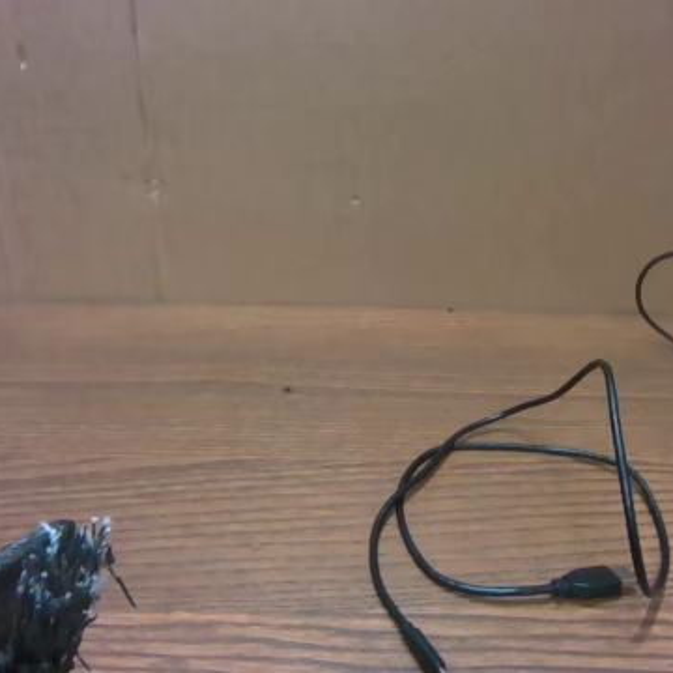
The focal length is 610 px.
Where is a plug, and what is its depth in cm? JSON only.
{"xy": [589, 582], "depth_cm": 31.0}
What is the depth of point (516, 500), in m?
0.376
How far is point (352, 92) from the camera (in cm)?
54.7
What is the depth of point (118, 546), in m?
0.326
